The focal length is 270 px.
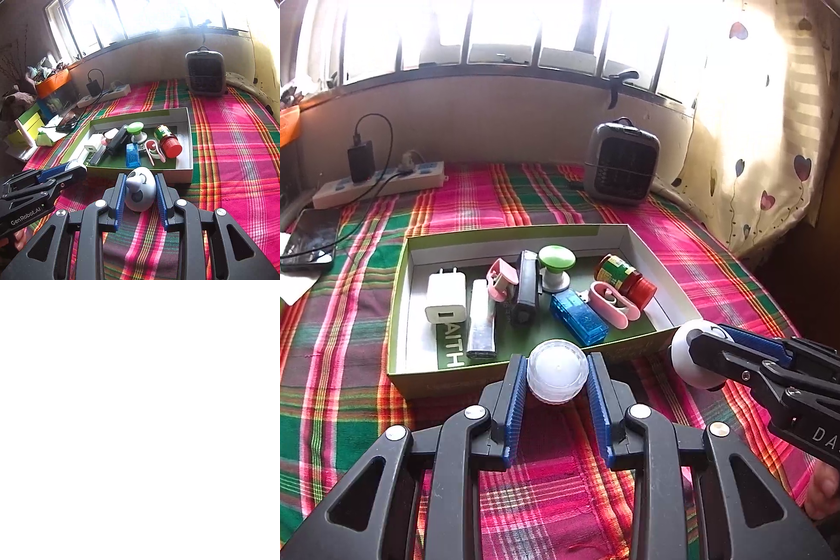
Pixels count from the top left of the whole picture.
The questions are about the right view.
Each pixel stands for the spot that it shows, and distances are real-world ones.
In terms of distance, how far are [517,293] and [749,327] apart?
0.898 feet

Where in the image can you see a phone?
(311,241)

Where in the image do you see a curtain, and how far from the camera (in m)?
(762, 164), 0.455 m

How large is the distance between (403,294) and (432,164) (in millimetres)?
332

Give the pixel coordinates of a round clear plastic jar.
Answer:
[558, 380]

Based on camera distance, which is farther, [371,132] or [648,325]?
[371,132]

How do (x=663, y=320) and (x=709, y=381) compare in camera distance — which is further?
(x=663, y=320)

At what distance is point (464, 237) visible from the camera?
24.3 cm

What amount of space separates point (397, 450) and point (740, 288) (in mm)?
405

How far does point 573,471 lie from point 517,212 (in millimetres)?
318

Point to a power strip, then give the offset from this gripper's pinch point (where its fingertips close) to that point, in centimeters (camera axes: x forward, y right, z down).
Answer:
[382, 183], offset (21.9, -28.8, -20.5)

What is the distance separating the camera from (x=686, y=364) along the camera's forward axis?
136 mm

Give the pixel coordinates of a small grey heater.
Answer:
(621, 164)

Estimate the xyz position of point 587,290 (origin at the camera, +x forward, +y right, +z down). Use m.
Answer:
(0.256, 0.027, 0.010)

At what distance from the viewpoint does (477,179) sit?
0.43m

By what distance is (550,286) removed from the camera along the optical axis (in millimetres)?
246

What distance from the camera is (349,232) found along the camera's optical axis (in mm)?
270

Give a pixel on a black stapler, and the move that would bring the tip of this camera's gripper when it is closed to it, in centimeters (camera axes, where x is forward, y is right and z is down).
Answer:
(526, 286), offset (8.1, -2.3, -3.5)

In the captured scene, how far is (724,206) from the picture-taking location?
1.707 ft

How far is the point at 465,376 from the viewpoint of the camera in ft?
0.47

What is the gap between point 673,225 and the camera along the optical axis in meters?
0.42

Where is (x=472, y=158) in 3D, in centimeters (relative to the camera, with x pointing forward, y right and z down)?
(49.7, -18.1, -25.9)
